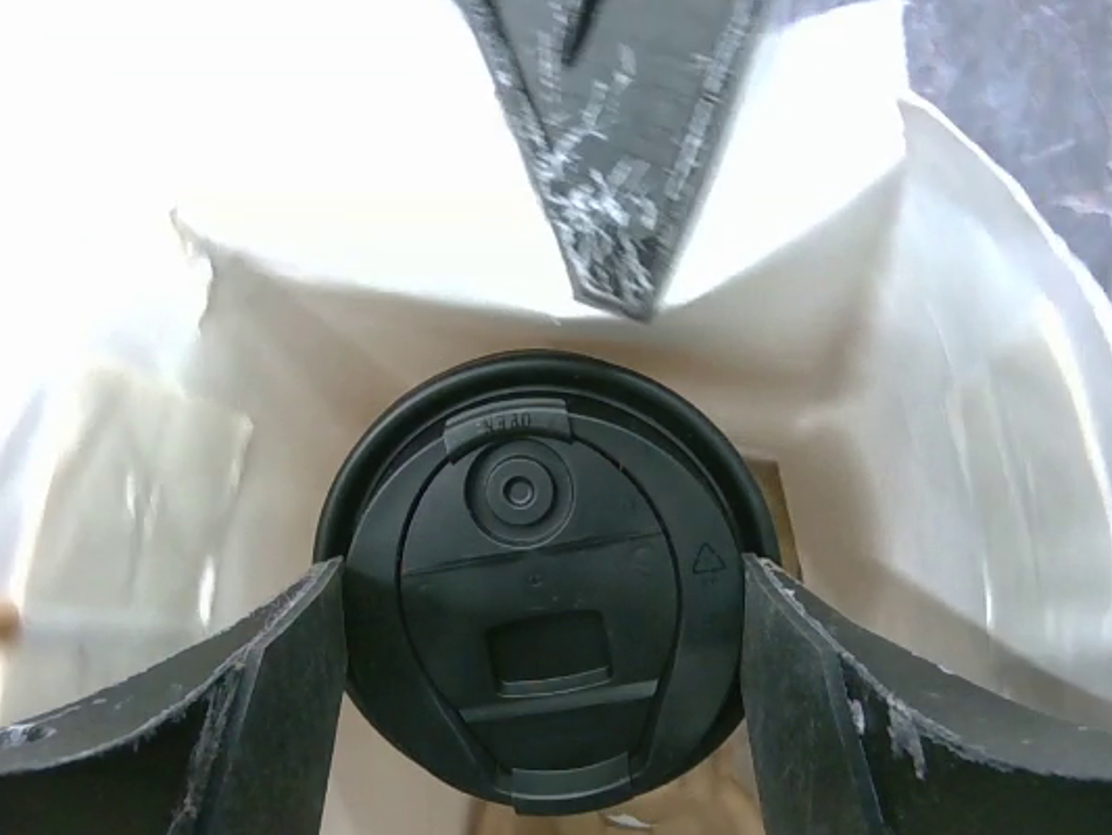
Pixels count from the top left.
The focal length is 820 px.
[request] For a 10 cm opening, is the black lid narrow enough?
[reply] yes
